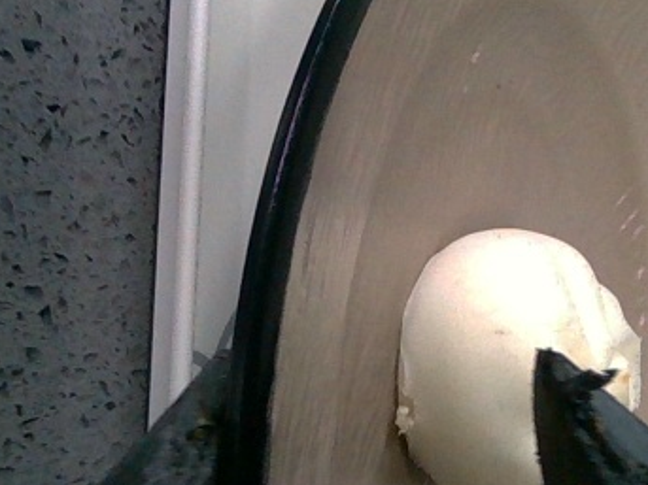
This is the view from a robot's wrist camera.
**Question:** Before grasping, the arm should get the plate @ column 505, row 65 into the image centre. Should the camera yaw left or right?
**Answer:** right

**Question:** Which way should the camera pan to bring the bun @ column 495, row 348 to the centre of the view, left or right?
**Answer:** right

